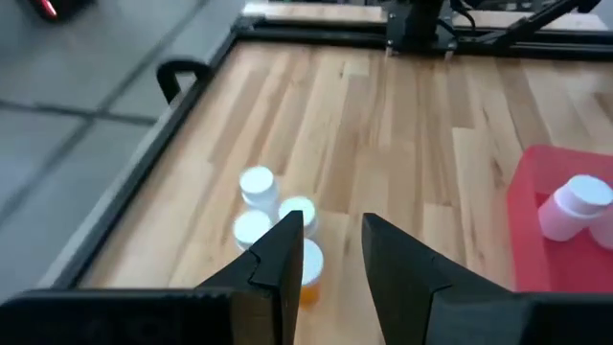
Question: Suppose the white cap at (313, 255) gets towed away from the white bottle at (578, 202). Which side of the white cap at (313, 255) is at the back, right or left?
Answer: Right

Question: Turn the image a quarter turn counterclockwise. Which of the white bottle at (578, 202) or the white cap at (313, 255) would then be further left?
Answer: The white bottle

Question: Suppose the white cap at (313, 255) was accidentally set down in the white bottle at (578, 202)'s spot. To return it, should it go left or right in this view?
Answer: Left

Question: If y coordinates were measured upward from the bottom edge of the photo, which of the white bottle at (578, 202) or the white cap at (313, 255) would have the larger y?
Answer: The white bottle

